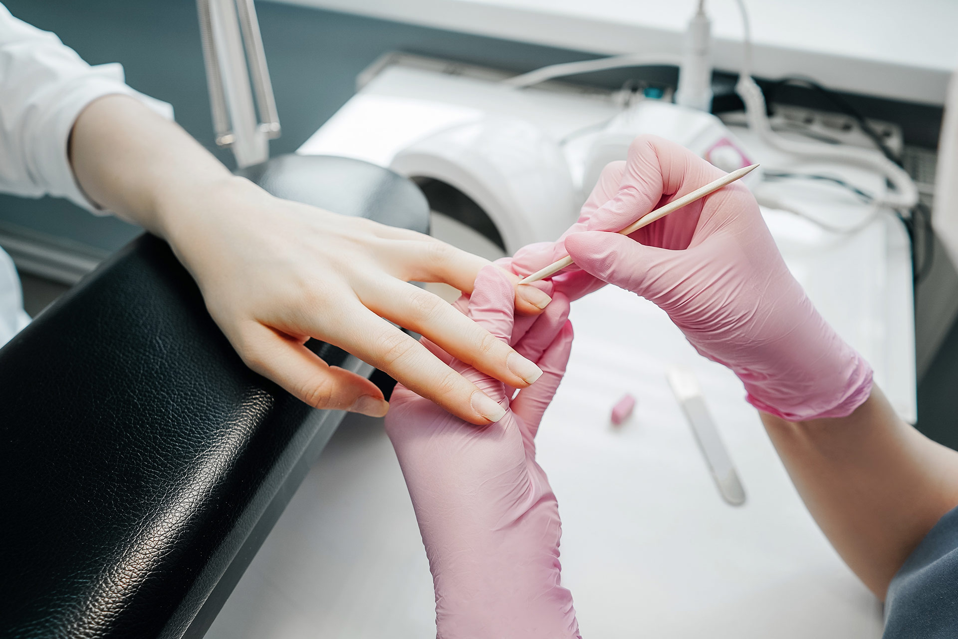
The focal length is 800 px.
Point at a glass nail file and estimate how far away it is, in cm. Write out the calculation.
Location: (706, 434)
Edges: (674, 366), (739, 505)
Span in the image = √((739 - 674)² + (505 - 366)²) = 153 px
Actual span ≈ 10.3 cm
Distance from the camera = focal length · actual span / span in the image = 800 · 10.3 / 153 = 53.9 cm
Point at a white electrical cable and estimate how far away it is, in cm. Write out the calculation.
Location: (594, 67)
Edges: (502, 81), (680, 56)
Span in the image = √((680 - 502)² + (81 - 56)²) = 180 px
Actual span ≈ 18.6 cm
Distance from the camera = focal length · actual span / span in the image = 800 · 18.6 / 180 = 82.7 cm
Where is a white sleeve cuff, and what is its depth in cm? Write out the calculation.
Location: (63, 128)
Edges: (44, 189), (113, 66)
Span in the image = √((113 - 44)² + (189 - 66)²) = 141 px
Actual span ≈ 9.9 cm
Distance from the camera = focal length · actual span / span in the image = 800 · 9.9 / 141 = 56.2 cm
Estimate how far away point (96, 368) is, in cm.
42.3
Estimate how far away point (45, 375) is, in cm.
42.0
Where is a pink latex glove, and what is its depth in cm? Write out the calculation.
Location: (711, 280)
Edges: (598, 185), (860, 403)
Span in the image = √((860 - 598)² + (403 - 185)²) = 341 px
Actual span ≈ 18.7 cm
Distance from the camera = focal length · actual span / span in the image = 800 · 18.7 / 341 = 43.9 cm
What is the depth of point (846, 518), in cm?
46.2
